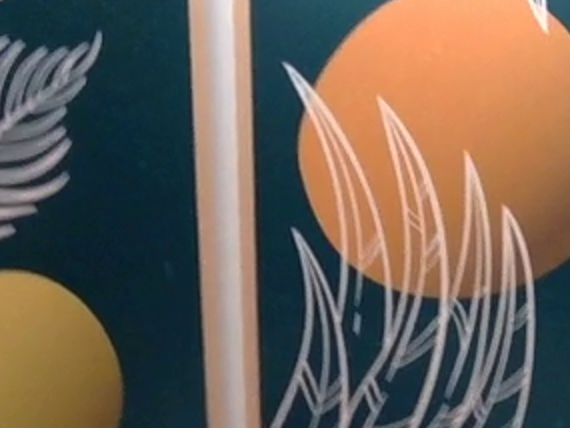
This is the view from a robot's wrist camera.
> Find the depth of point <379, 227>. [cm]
59.3 cm
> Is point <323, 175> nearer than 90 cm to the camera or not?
Yes
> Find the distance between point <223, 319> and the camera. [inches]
24.6 in
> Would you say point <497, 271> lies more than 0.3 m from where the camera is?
Yes
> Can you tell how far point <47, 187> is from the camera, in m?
0.621 m
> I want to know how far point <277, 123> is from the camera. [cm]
58.8 cm
